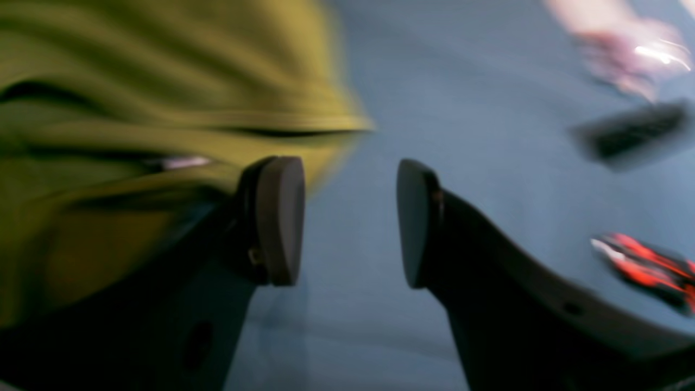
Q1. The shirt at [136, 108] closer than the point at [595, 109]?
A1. Yes

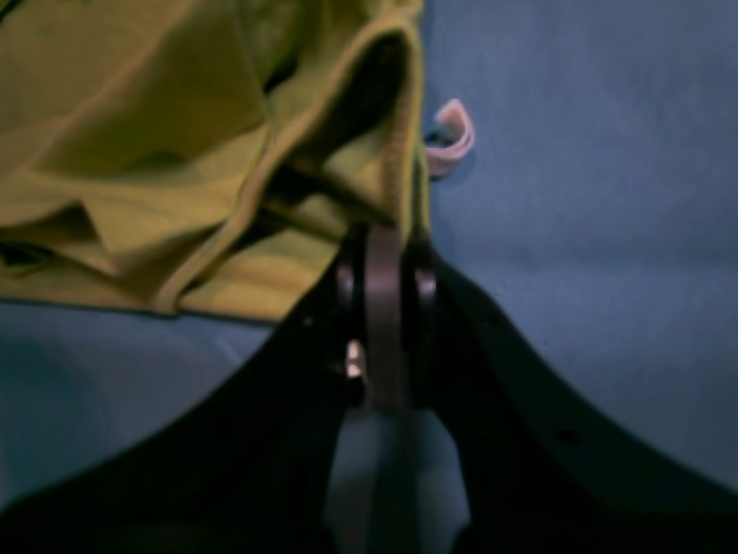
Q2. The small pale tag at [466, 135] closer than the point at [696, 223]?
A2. No

